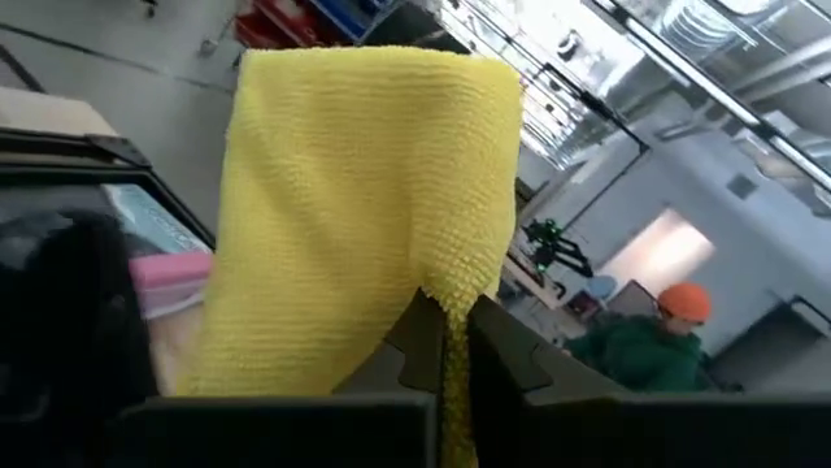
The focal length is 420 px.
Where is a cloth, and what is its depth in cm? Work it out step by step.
Pixel: (357, 207)
Opposite edges: (219, 212), (501, 270)
Span in the image = sqrt((501 - 219)**2 + (270 - 212)**2) = 288 px
Actual span ~ 7.2 cm
Depth = focal length * actual span / span in the image = 420 * 7.2 / 288 = 10.5 cm
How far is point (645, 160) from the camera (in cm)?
262.2
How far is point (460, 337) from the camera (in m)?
0.089
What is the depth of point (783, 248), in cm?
232.0
